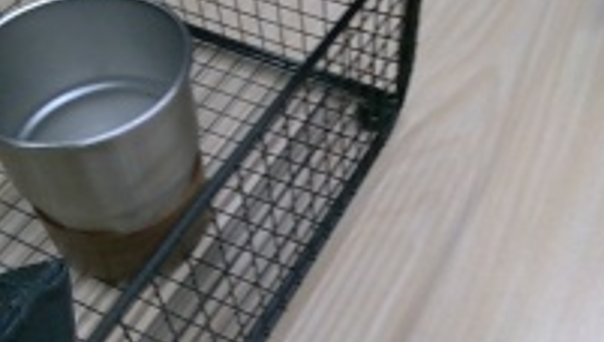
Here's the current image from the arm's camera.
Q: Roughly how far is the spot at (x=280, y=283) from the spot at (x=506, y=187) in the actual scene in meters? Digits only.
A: 0.120
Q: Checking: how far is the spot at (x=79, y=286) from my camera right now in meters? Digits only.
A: 0.270
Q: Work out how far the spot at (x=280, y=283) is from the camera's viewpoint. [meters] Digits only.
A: 0.259
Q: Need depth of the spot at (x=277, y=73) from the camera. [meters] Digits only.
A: 0.352
